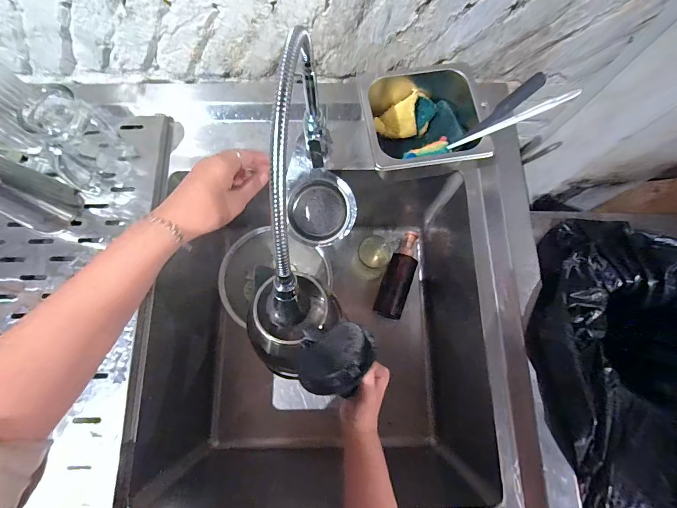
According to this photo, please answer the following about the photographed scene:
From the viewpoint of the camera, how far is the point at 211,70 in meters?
0.61

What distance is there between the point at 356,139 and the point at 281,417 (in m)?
0.64

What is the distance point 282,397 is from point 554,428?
51.2cm

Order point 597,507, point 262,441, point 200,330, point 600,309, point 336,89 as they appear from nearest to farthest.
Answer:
point 597,507 → point 600,309 → point 336,89 → point 200,330 → point 262,441

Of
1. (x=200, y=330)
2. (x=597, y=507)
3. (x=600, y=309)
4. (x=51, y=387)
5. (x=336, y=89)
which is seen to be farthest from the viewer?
(x=200, y=330)

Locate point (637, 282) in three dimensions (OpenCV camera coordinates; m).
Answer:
(0.458, 0.044, 0.521)

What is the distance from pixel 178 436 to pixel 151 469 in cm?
8.6

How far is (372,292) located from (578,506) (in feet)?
1.66

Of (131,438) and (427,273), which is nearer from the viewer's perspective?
(131,438)

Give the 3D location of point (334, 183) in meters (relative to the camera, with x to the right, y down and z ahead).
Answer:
(-0.007, -0.118, 0.571)

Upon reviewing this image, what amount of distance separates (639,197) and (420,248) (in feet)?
1.47

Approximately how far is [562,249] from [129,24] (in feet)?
2.47

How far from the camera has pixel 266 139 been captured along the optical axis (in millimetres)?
592

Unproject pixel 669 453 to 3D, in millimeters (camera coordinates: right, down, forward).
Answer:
(433, 260, 445)

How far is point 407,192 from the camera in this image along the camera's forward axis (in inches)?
28.64

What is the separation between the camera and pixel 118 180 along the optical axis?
0.54 m

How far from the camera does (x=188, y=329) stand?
0.63m

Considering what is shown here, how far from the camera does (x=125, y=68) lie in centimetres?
61.2

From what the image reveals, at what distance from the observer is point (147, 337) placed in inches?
19.78

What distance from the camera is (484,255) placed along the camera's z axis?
52.9 cm

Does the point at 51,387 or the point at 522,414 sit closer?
the point at 51,387

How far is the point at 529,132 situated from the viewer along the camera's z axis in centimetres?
79.9

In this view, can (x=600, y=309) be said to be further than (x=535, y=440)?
Yes
